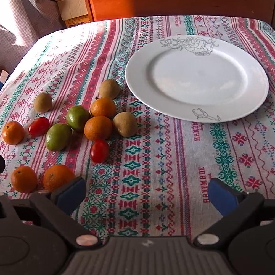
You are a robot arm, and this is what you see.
Check whether the distance from the camera to pixel (164, 39) is below 500 millimeters. Answer yes or no. -> yes
I want to know how far pixel (141, 210) is from the camera. -> I'd estimate 175 millimeters.
More than 380 millimeters between the camera and the patterned tablecloth seen at (178, 167)? Answer yes or no. -> no
Along the viewing direction, how far away is the empty white plate seen at (197, 84)? -> Maybe 265 millimeters.
